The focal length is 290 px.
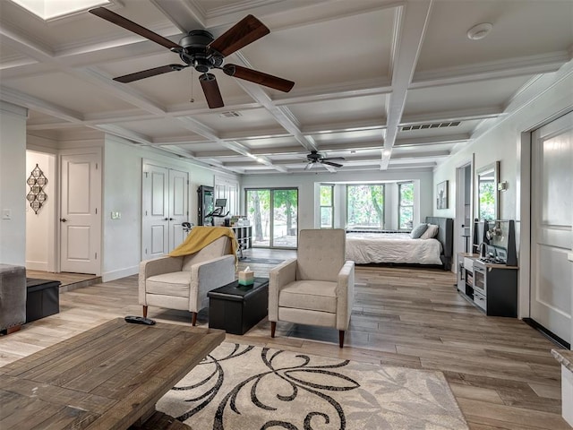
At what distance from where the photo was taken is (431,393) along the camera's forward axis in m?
1.92

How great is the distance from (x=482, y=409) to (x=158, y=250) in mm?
5847

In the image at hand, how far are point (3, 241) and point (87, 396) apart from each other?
11.7ft

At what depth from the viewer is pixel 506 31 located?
2113mm

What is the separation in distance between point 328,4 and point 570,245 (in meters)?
2.89

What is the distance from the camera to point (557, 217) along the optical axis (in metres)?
2.77

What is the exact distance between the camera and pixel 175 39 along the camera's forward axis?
2.16m

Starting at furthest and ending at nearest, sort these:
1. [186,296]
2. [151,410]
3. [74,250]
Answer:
[74,250] > [186,296] > [151,410]

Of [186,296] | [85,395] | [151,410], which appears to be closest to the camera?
[85,395]

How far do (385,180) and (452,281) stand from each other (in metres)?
3.92

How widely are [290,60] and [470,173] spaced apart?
4.35 meters

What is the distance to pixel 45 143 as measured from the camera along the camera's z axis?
16.2 ft

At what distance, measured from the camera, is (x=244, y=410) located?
1.73 metres

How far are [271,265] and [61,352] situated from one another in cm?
521

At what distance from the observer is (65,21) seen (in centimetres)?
206

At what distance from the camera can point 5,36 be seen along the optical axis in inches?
84.1

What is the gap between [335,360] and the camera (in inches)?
92.2

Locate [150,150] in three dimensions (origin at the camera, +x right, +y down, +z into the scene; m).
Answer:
(-2.75, -1.30, 5.86)

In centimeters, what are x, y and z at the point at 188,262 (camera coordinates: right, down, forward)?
(-127, 61, 374)

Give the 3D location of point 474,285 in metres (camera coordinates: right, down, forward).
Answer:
(2.49, 0.93, 3.81)

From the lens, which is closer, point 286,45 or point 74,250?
point 286,45

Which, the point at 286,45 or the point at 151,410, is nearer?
the point at 151,410

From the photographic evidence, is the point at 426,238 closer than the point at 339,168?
Yes
